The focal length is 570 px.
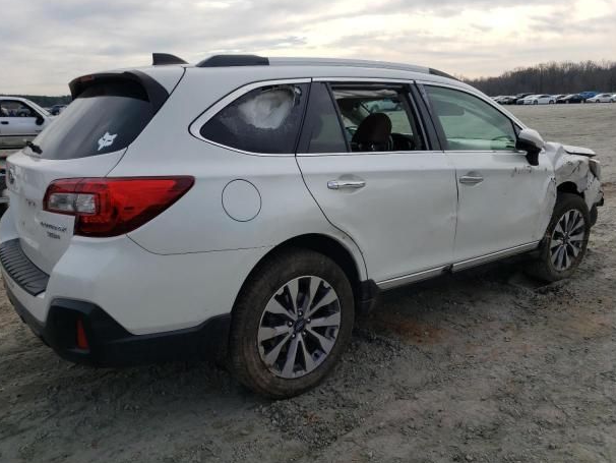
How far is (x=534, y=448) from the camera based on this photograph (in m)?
2.66

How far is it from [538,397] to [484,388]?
0.92ft

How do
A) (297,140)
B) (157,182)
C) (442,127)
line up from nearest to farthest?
(157,182) < (297,140) < (442,127)

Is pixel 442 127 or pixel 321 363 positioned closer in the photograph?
pixel 321 363

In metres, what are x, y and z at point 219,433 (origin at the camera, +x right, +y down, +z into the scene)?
(-0.44, 1.00, 2.80)

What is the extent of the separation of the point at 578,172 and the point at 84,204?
4.11 m

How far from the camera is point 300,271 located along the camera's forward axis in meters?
2.92

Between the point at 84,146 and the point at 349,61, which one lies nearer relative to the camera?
the point at 84,146

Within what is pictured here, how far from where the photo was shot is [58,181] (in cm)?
258

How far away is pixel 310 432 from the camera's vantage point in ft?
9.19

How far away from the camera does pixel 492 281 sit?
5.02 meters

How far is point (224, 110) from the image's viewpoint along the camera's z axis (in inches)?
109

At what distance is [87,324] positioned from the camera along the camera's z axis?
2.42 metres

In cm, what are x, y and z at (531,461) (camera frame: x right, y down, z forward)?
(101, 104, 257)

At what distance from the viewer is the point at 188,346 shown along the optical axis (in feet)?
8.64

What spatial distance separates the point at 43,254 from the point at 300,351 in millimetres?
1399

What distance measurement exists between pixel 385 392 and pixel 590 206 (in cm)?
314

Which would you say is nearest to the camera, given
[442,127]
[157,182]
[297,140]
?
[157,182]

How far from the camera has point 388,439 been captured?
9.00 ft

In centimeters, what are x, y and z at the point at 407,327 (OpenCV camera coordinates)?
(71, 69, 406)

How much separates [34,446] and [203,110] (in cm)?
181

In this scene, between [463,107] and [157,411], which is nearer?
[157,411]

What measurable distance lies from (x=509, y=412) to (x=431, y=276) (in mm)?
1006
